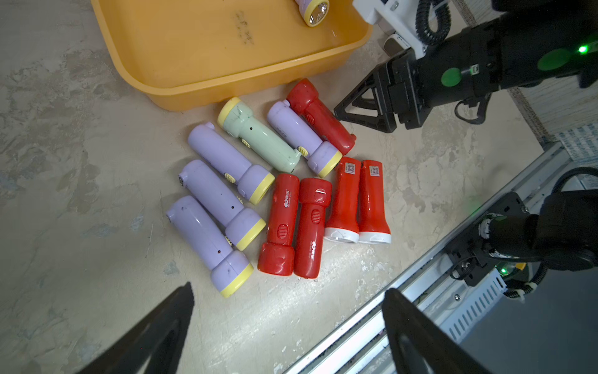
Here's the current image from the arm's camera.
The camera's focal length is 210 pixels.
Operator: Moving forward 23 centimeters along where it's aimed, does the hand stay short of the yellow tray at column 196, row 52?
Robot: yes
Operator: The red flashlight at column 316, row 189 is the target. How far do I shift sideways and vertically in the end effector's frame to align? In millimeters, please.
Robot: 35 millimeters to the right / 45 millimeters down
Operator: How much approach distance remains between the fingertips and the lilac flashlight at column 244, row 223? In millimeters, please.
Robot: 138 millimeters
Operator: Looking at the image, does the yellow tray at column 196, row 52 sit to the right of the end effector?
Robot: no
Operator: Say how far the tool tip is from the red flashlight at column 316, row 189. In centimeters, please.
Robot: 19.0 centimeters
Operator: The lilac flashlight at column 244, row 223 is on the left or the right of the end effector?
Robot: left
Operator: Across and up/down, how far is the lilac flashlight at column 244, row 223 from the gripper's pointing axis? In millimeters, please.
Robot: 55 millimeters to the left / 65 millimeters down
